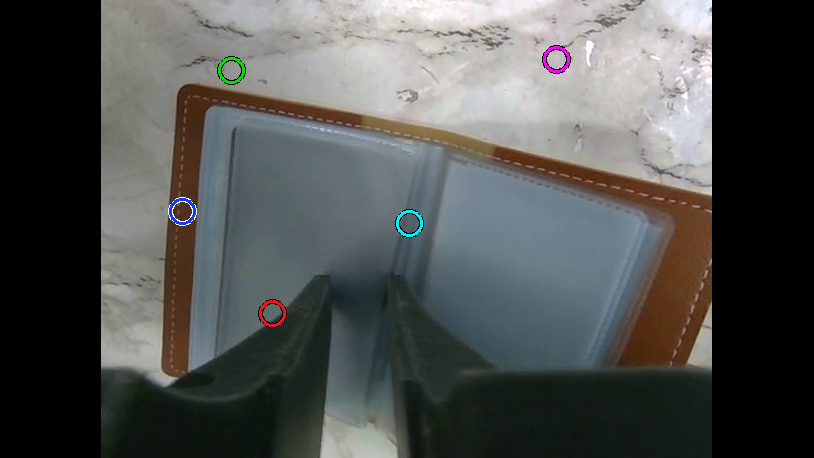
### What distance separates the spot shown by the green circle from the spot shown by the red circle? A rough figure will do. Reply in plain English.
Close to 8 centimetres.

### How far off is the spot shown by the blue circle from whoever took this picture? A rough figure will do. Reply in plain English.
The spot shown by the blue circle sits about 16 centimetres away.

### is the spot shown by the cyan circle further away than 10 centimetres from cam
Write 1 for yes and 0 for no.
1

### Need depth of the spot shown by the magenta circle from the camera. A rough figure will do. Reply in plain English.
About 14 centimetres from the camera.

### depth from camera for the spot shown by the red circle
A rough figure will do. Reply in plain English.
Close to 16 centimetres.

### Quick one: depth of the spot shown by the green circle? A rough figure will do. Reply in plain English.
The spot shown by the green circle sits about 15 centimetres away.

